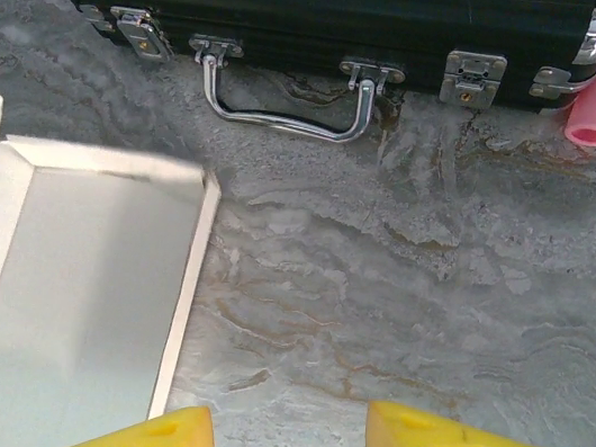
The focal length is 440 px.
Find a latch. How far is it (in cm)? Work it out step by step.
Location: (472, 73)
Endpoints: (445, 73), (500, 84)
Span in pixels = √((500 - 445)² + (84 - 73)²) = 56 px
Actual span ≈ 2.7 cm
Depth = focal length · actual span / span in pixels = 440 · 2.7 / 56 = 21.2 cm
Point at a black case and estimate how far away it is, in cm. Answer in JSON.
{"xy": [513, 42], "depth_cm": 19.0}
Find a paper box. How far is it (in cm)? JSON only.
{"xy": [65, 248], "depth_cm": 28.3}
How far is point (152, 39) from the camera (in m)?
0.266
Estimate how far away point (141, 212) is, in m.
0.277
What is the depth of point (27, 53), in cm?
33.1
